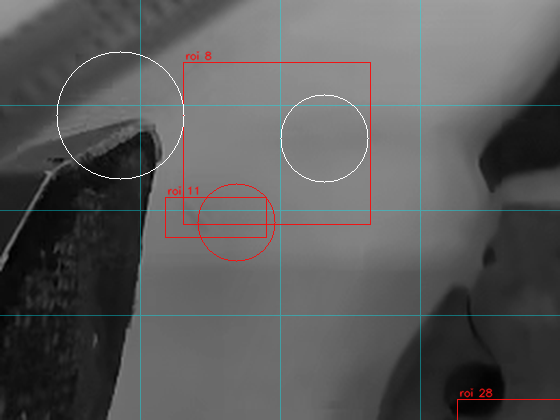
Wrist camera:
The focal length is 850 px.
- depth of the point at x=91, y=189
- 8.2 centimetres
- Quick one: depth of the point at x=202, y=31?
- 18.1 centimetres
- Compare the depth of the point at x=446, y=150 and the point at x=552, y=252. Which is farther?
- the point at x=446, y=150
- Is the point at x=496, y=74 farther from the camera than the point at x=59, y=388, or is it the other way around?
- the point at x=496, y=74
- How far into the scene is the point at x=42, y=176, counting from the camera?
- 7.4 centimetres
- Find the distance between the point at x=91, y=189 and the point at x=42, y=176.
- 0.8 centimetres
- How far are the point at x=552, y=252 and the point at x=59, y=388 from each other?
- 9.3 centimetres
